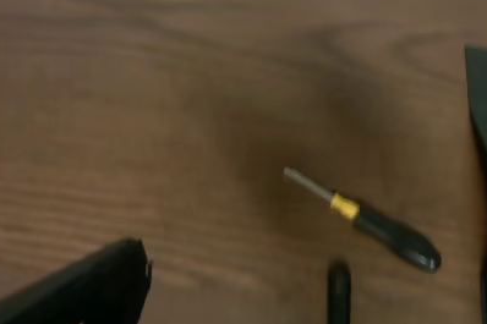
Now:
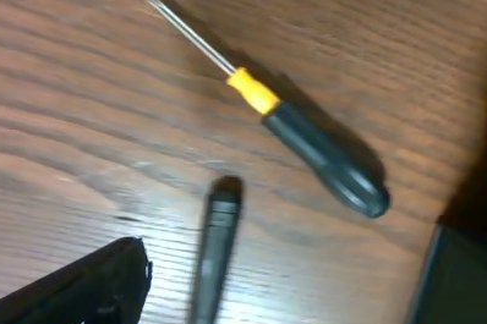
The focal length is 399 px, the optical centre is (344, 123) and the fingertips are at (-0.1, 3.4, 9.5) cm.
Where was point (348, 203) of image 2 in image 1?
[413, 264]
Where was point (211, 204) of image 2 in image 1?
[330, 281]
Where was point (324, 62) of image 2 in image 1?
[380, 188]
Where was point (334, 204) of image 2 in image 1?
[406, 268]
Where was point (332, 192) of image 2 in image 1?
[402, 258]
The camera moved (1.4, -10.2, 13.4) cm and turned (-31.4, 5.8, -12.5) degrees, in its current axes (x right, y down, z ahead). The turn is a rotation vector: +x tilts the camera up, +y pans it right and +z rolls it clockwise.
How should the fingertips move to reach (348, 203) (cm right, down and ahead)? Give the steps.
In image 1: (413, 264)
Lens distortion: small
Corrected for the turn = (413, 264) rotated by (31.4, -5.8, 12.5) degrees = (362, 47)
Parallax in y = 47 − 203 = -156 px
Pixels from centre = 47 − 123 = -76 px
Depth = (focal length × move down − pixels from centre × move ahead) ÷ parallax = (399 × (-10.2) − (-76) × 13.4) ÷ (-156) = (-4069.8 − (-1018.4)) ÷ (-156) = -3051.4 ÷ (-156) = 19.6 cm
Right of the camera = (x − centre x) × depth ÷ focal length = (348 − 344) × 19.6 ÷ 399 = 0.2 cm
Down from the camera = (y − centre y) × depth ÷ focal length = (203 − 123) × 19.6 ÷ 399 = 3.9 cm
Offset = (right, down, depth) − fingertips = (0.2, 3.9, 19.6) − (-0.1, 3.4, 9.5) = (0.3, 0.5, 10.1) cm
Between the fingers? no
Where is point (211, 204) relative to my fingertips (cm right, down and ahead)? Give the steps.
In image 1: (330, 281)
Lens distortion: small
Corrected for the turn = (330, 281) rotated by (31.4, -5.8, 12.5) degrees = (282, 45)
Parallax in y = 45 − 204 = -159 px
Pixels from centre = 45 − 123 = -78 px
Depth = (focal length × move down − pixels from centre × move ahead) ÷ parallax = (399 × (-10.2) − (-78) × 13.4) ÷ (-159) = (-4069.8 − (-1045.2)) ÷ (-159) = -3024.6 ÷ (-159) = 19.0 cm
Right of the camera = (x − centre x) × depth ÷ focal length = (211 − 344) × 19.0 ÷ 399 = -6.3 cm
Down from the camera = (y − centre y) × depth ÷ focal length = (204 − 123) × 19.0 ÷ 399 = 3.9 cm
Offset = (right, down, depth) − fingertips = (-6.3, 3.9, 19.0) − (-0.1, 3.4, 9.5) = (-6.2, 0.5, 9.5) cm
Between the fingers? no
